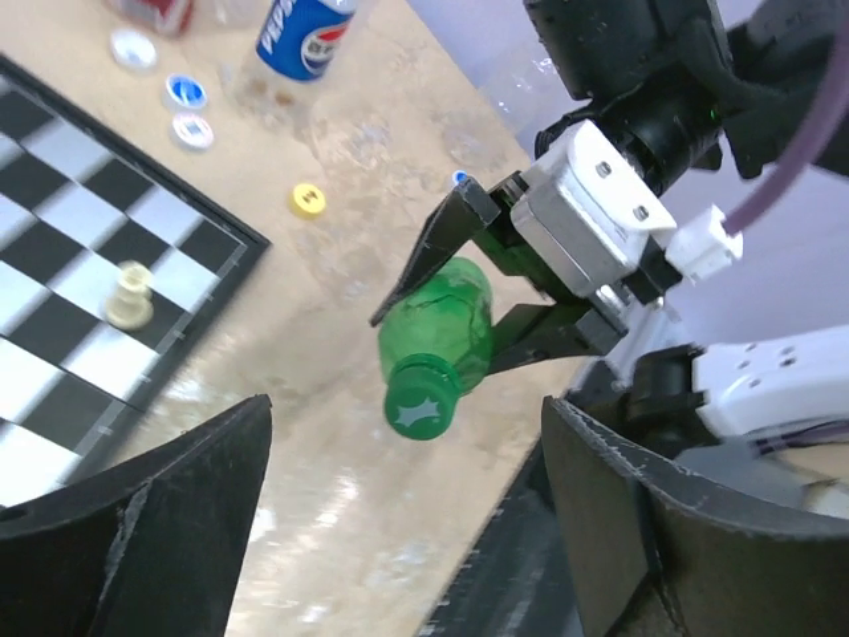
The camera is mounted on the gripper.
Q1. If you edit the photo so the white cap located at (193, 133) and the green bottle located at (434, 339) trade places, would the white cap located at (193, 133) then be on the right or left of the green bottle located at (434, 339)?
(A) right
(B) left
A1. (A)

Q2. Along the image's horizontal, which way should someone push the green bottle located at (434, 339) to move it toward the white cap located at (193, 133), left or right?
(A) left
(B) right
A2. (A)

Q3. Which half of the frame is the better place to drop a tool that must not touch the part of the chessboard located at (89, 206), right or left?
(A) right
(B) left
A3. (A)

